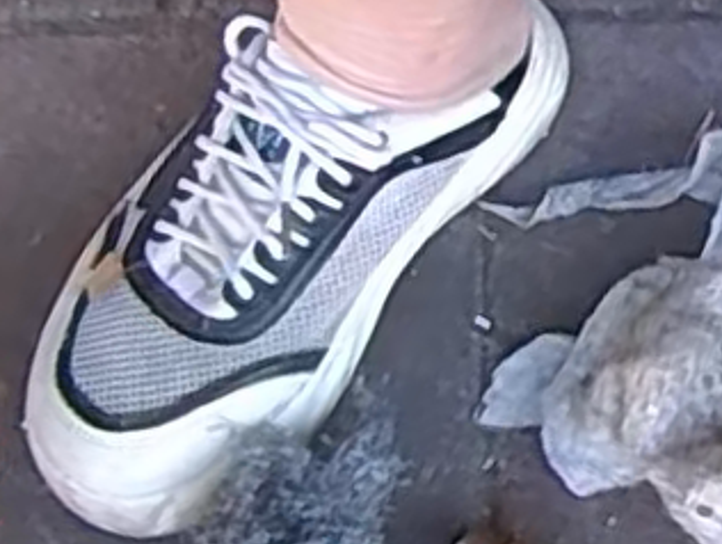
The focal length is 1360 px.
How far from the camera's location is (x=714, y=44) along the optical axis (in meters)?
0.539

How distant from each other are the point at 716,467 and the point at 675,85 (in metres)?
0.180

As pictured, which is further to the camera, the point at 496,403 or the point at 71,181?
the point at 71,181

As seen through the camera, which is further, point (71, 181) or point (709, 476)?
point (71, 181)

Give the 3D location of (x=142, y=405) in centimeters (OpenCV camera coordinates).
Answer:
(-6.9, 4.3, 44.6)

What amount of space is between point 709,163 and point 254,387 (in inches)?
7.21

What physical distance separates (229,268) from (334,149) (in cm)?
5.3

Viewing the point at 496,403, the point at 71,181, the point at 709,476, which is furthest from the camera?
the point at 71,181

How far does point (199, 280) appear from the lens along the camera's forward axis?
45.6cm

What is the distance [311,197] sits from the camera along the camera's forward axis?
44.1 centimetres

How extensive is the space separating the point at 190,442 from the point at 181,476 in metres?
0.013

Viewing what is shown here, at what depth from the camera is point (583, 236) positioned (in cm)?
51.3

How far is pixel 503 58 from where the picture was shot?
1.590 ft

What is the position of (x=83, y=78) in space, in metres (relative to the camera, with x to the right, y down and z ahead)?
(-0.113, -0.079, 0.576)

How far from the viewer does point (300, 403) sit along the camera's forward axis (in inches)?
18.41

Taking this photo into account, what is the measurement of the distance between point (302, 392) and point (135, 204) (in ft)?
0.299

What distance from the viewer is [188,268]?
0.460 meters

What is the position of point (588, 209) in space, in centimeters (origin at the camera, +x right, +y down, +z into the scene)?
(8.6, -2.4, 51.2)

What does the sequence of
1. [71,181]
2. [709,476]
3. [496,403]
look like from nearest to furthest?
[709,476]
[496,403]
[71,181]

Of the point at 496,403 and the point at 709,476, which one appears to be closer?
the point at 709,476

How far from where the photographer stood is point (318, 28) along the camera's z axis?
0.427m

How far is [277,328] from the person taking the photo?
450 mm

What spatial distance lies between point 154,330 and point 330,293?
58 millimetres
